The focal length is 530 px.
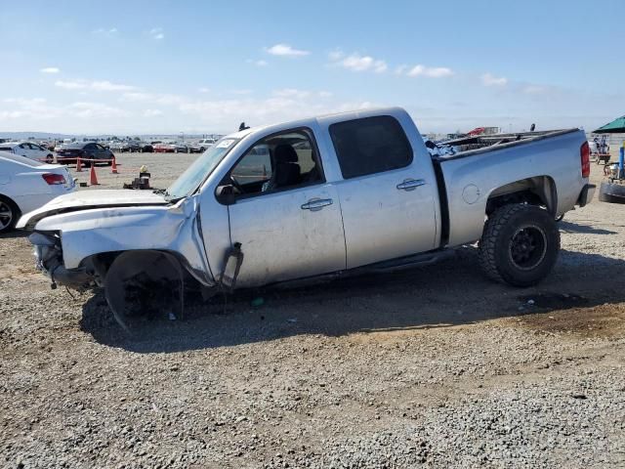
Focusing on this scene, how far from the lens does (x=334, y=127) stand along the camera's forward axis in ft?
17.9

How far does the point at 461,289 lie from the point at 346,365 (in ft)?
7.98

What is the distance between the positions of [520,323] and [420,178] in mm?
1720

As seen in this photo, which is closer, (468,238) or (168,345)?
(168,345)

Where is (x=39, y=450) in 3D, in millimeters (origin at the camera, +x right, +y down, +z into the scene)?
(-1594, 1263, 3117)

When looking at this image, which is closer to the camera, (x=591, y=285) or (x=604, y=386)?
(x=604, y=386)

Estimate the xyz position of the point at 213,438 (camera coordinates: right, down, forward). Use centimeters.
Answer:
(-59, 122, 320)

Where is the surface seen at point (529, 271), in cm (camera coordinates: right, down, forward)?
(240, 41, 591)

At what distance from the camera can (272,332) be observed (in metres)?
4.82

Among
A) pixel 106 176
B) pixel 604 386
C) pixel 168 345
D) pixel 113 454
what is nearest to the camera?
pixel 113 454

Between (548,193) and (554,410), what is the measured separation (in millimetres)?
3394

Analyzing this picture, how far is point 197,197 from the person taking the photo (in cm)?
497

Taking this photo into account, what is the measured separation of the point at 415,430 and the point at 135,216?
3.12m

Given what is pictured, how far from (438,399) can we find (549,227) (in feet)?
10.3

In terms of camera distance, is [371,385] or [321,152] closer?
[371,385]

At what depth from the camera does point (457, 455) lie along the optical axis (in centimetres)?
297

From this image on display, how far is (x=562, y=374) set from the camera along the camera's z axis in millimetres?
3920

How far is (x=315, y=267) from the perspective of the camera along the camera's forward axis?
5.30 meters

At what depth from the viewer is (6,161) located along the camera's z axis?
1004 cm

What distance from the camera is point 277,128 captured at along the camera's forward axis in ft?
17.7

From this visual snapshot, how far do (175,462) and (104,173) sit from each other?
2674 cm

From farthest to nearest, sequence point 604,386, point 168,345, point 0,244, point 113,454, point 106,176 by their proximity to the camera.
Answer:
point 106,176 → point 0,244 → point 168,345 → point 604,386 → point 113,454

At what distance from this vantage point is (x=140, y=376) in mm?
4020
